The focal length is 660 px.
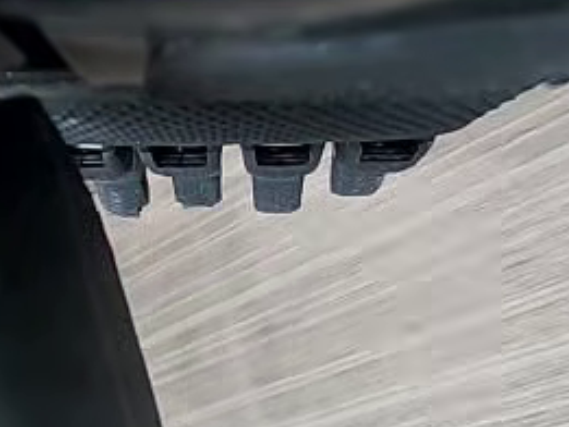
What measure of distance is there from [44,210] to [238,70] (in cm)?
2.3

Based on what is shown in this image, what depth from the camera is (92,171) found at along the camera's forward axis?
11.7 centimetres

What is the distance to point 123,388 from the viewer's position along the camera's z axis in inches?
2.36

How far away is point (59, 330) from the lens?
0.053m

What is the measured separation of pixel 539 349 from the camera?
585 millimetres

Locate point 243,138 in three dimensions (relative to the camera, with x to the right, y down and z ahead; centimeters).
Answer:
(-0.6, -1.0, 9.5)

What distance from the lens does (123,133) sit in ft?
0.298

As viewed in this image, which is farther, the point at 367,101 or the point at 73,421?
the point at 367,101

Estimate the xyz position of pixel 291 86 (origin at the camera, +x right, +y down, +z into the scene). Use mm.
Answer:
(0, -13, 70)

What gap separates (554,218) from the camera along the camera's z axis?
600 mm

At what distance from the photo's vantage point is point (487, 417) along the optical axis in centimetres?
59.4

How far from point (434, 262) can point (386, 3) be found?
0.605 metres

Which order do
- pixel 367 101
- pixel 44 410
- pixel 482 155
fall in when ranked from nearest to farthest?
pixel 44 410
pixel 367 101
pixel 482 155

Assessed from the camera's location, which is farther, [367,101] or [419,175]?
[419,175]

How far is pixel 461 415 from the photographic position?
605 millimetres

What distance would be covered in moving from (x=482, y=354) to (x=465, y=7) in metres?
0.591

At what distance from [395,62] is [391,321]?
1.995ft

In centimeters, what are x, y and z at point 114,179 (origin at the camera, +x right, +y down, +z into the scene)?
(-3.2, -0.6, 12.4)

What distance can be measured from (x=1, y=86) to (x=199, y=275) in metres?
0.728

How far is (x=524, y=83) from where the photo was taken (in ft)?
0.246

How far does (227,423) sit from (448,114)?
69.5cm

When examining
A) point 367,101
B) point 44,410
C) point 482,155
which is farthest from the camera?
point 482,155

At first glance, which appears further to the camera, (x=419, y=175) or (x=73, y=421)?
(x=419, y=175)
